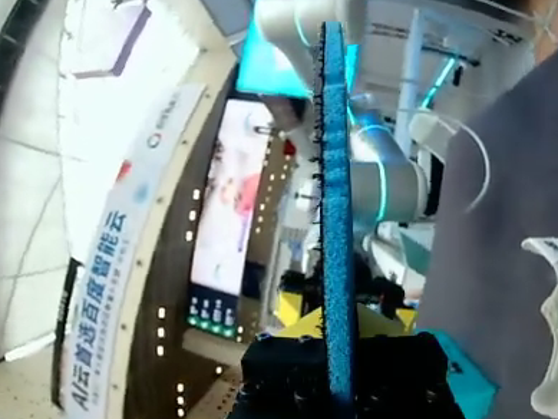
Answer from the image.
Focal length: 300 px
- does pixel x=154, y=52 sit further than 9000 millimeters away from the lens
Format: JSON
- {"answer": false}
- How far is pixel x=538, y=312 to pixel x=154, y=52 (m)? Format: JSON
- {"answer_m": 6.421}
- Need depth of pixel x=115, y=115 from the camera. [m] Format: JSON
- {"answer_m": 5.369}
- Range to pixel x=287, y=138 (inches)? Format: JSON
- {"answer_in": 273.2}
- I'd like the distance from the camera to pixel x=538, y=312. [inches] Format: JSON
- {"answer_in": 13.1}
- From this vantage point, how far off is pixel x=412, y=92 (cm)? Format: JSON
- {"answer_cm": 208.8}
